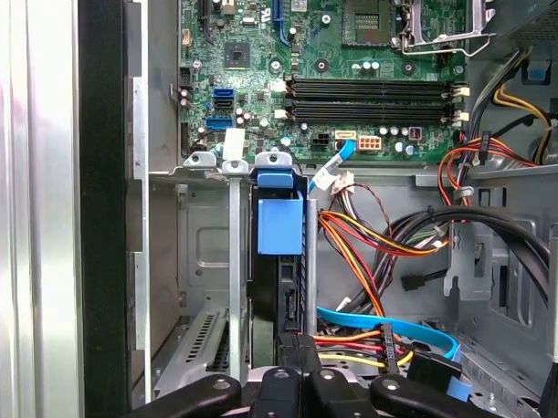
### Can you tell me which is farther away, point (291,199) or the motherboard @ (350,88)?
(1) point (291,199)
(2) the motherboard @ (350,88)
(2) the motherboard @ (350,88)

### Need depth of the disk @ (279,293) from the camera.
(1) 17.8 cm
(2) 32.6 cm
(1) 17.8 cm

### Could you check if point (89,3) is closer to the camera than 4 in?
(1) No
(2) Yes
(1) No

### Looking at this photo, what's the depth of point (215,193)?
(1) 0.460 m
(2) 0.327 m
(2) 0.327 m

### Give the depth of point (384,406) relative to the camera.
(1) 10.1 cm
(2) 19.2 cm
(1) 10.1 cm

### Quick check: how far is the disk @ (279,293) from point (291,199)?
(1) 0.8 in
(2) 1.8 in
(2) 1.8 in

